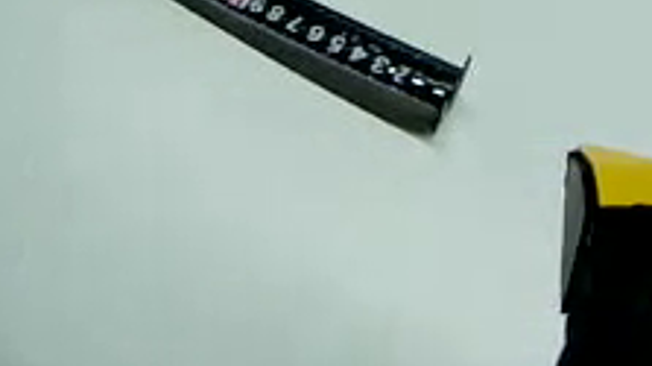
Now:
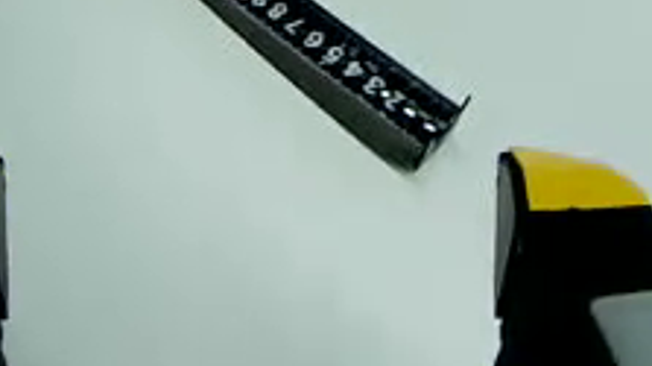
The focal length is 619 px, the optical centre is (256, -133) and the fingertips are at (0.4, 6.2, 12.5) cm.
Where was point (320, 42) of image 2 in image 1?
[322, 35]
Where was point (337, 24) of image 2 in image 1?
[336, 17]
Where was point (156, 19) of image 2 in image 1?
[151, 37]
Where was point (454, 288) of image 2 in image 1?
[485, 247]
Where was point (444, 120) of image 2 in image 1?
[450, 82]
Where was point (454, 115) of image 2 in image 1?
[459, 76]
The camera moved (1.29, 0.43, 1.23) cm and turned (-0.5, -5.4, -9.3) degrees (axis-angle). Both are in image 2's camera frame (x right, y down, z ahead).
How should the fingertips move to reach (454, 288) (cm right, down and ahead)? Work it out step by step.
Match in image 1: (485, 247)
Lens distortion: too large to triangulate
Depth ≈ 15.5 cm
Right of the camera ≈ 6.3 cm
Down from the camera ≈ 13.3 cm
From the fingertips = (right, down, depth) − fingertips = (6.3, 13.3, 15.5) − (0.4, 6.2, 12.5) = (5.9, 7.1, 3.0) cm
Would closing now pinch that exact spot? no
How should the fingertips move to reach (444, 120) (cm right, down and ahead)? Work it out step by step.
Match in image 1: (450, 82)
Lens distortion: too large to triangulate
Depth ≈ 19.2 cm
Right of the camera ≈ 6.4 cm
Down from the camera ≈ 8.6 cm
From the fingertips = (right, down, depth) − fingertips = (6.4, 8.6, 19.2) − (0.4, 6.2, 12.5) = (6.0, 2.4, 6.7) cm
Would closing now pinch that exact spot? no
